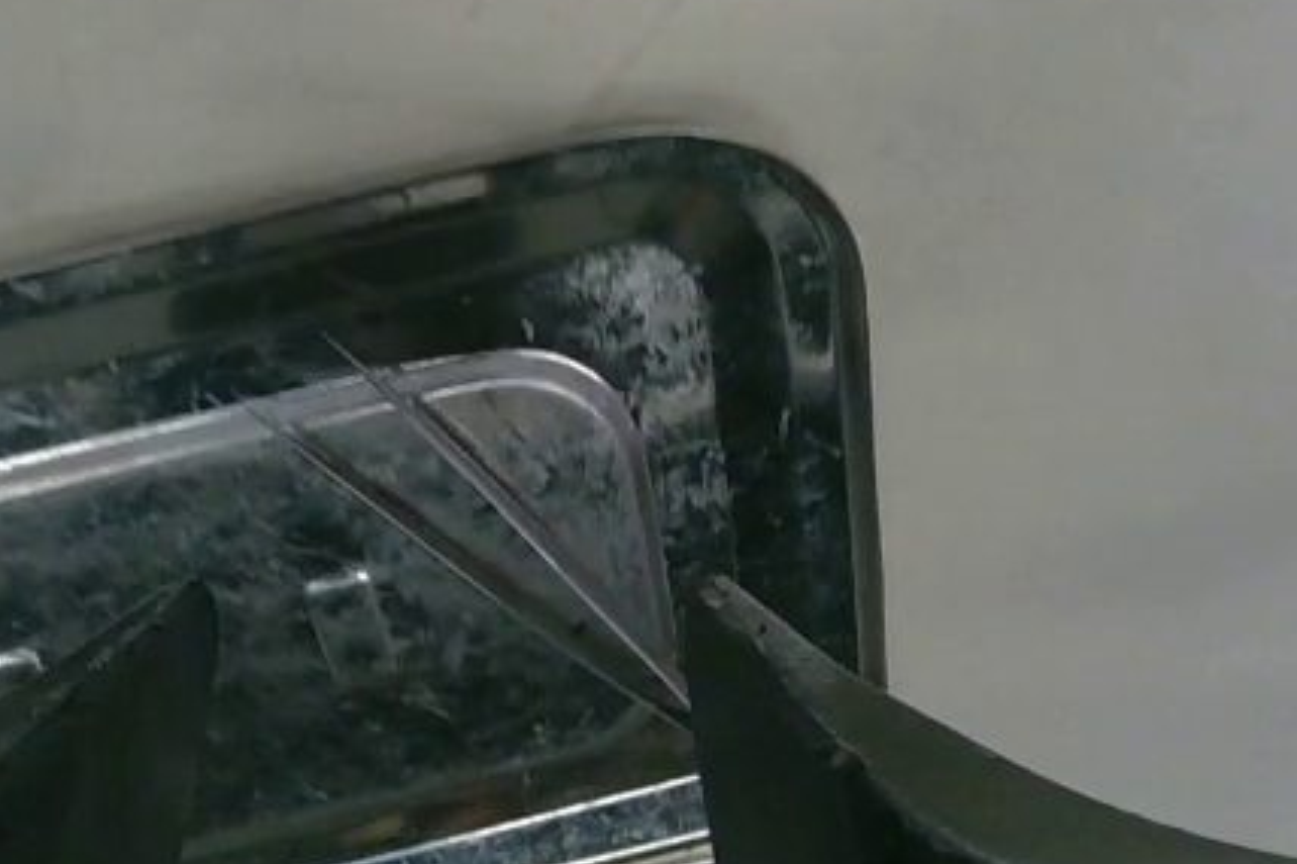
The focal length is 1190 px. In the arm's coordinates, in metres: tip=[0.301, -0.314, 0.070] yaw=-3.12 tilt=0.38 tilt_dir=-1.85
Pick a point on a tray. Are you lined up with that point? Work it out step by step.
Tray: at (816, 334)
Where the gripper would land: (427, 411)
Offset right in the picture ≈ 0.063 m
Offset up in the picture ≈ 0.013 m
Picture right, in the arm's axes = (cos(yaw), sin(yaw)) = (cos(-3.12), sin(-3.12)) = (-1.000, -0.022)
Picture up, in the arm's axes = (-sin(yaw), cos(yaw)) = (0.022, -1.000)
Move = offset right × picture right + offset up × picture up = 0.063 × (-1.000, -0.022) + 0.013 × (0.022, -1.000) = (-0.063, -0.014) m
Target = tip + move = (0.301, -0.314) + (-0.063, -0.014) = (0.238, -0.328) m
Length of the move = √((-0.063)² + (-0.014)²) = 0.065 m
Lined up (within 0.02 m)? 0.065 ≥ 0.02, so no
